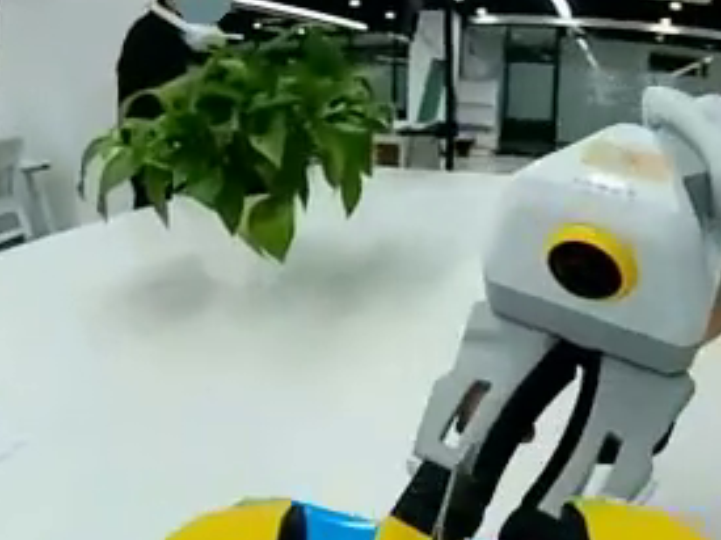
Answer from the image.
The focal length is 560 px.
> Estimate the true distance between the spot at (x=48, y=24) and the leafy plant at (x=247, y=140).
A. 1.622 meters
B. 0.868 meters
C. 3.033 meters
C.
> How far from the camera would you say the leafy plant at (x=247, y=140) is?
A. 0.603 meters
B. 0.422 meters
A.
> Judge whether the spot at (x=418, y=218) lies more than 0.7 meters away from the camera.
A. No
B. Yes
B.
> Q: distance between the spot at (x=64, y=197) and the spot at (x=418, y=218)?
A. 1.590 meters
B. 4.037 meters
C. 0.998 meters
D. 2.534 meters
D.
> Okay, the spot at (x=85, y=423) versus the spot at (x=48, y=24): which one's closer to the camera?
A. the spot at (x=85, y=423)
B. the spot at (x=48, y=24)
A.
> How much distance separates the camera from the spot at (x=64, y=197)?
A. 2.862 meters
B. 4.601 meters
A.
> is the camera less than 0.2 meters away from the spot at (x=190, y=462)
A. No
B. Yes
A.
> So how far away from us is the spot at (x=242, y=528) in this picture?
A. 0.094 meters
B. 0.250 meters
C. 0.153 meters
A.
